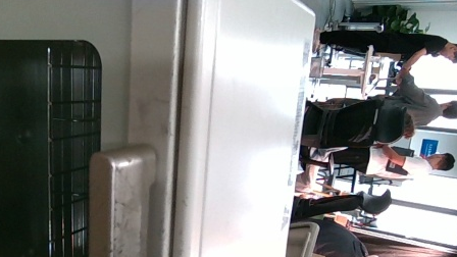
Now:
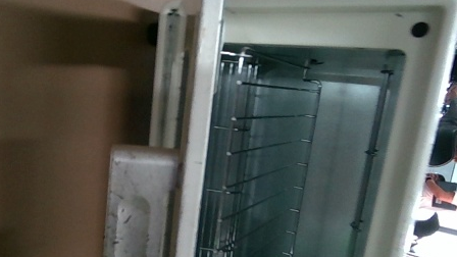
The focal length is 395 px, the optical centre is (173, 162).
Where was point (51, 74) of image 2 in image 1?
out of view
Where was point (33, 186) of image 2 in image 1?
out of view
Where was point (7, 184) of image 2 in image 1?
out of view
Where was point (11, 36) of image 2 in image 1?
out of view
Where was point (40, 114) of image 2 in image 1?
out of view
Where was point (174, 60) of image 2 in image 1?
out of view
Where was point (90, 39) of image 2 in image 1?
out of view
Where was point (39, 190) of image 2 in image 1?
out of view
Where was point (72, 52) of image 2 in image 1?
out of view
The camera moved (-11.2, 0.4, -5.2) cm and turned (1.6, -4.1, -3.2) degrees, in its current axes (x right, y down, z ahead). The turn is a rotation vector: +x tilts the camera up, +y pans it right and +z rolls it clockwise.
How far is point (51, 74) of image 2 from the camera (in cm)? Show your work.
In image 1: out of view, so can't triangulate
Depth ≈ 25.1 cm
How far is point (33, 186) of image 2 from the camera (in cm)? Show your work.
In image 1: out of view, so can't triangulate
Depth ≈ 25.5 cm
